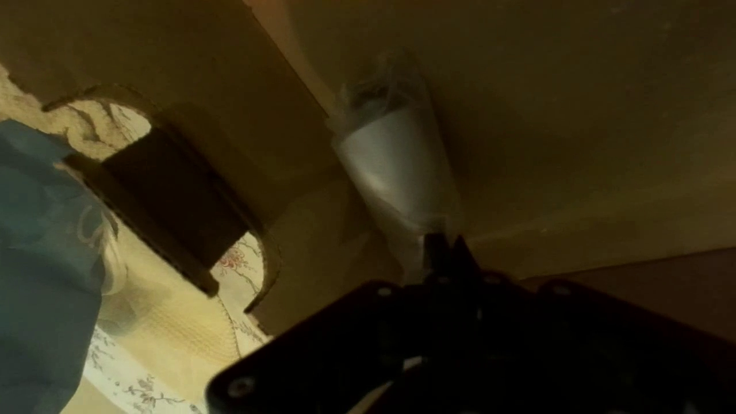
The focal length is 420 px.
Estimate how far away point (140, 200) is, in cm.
13.9
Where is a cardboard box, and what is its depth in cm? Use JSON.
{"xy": [583, 87], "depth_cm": 15.0}
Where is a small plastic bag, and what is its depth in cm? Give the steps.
Location: (387, 142)
Edge pixels: (359, 191), (443, 146)
Size in the image = √((443 − 359)² + (191 − 146)²) = 95 px
True size ≈ 3.9 cm
Depth = focal length × true size ÷ size in the image = 420 × 3.9 ÷ 95 = 17.2 cm
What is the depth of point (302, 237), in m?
0.18
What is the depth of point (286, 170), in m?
0.18
